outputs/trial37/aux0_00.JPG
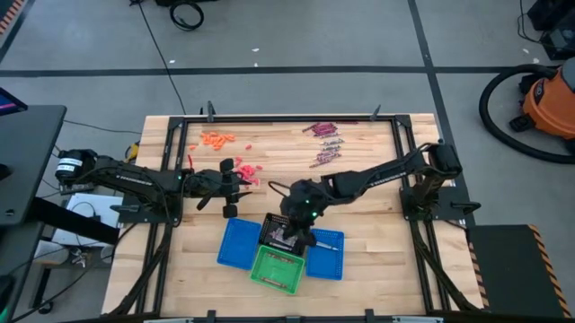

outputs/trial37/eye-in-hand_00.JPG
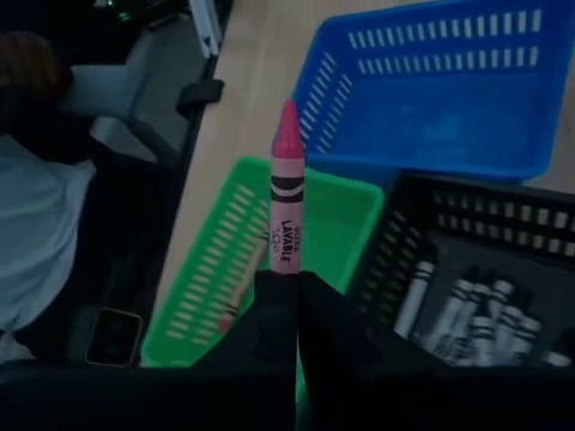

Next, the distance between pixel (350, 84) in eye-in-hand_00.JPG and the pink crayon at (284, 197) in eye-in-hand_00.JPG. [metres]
0.246 m

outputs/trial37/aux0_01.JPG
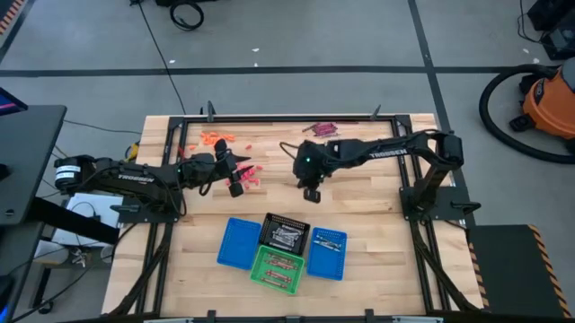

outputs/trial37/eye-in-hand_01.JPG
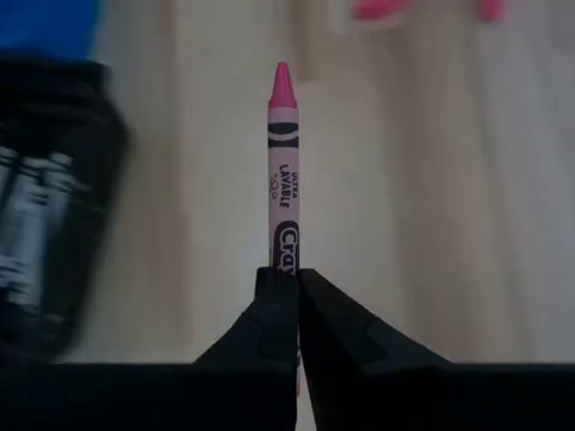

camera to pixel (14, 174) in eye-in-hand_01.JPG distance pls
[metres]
Depth: 0.223 m.

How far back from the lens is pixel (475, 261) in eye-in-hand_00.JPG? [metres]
Somewhere near 0.226 m.

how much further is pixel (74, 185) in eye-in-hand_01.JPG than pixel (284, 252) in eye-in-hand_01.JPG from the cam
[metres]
It's 0.111 m deeper.

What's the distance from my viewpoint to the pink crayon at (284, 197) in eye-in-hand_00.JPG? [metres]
Estimated at 0.095 m.

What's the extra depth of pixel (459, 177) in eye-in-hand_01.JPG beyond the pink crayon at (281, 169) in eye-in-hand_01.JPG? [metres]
Pixel (459, 177) in eye-in-hand_01.JPG is farther by 0.096 m.

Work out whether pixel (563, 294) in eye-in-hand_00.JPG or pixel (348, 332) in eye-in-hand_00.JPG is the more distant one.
The more distant is pixel (563, 294) in eye-in-hand_00.JPG.

